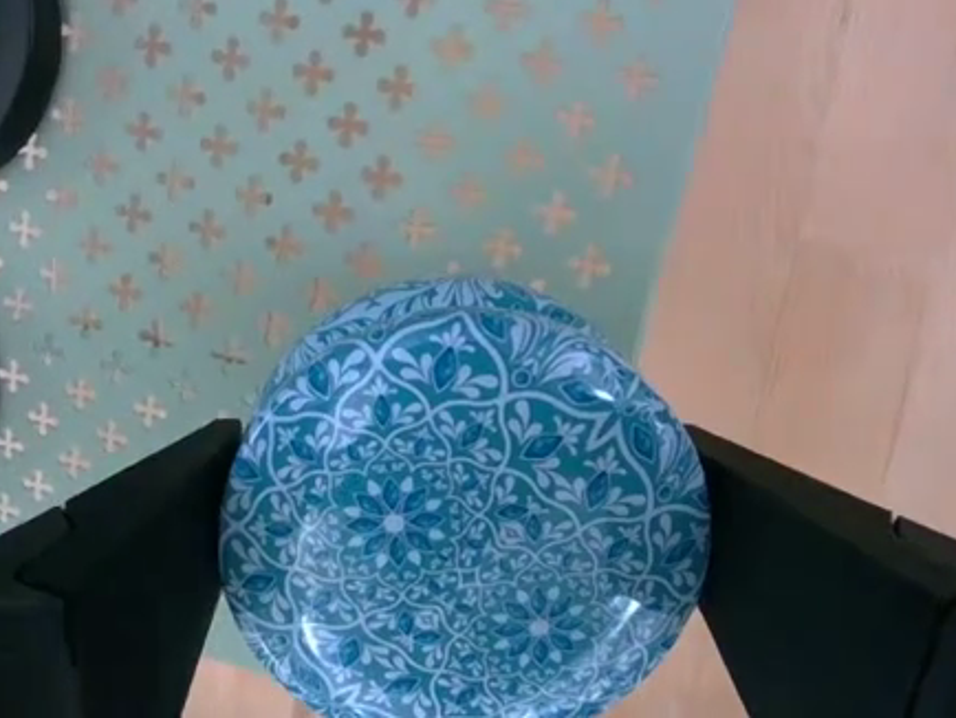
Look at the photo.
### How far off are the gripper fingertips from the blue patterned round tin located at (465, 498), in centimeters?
2.1 centimeters

